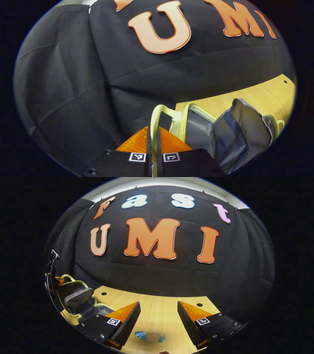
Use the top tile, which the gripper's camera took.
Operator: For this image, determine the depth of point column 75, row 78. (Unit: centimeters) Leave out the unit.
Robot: 41.7
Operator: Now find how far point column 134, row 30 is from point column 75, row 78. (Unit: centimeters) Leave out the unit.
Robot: 49.1
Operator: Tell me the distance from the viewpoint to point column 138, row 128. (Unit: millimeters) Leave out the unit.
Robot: 695
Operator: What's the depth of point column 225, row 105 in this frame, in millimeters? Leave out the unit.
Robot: 453
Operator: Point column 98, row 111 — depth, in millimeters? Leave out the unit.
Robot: 510
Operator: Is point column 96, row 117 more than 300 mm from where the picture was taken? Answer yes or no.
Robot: Yes.
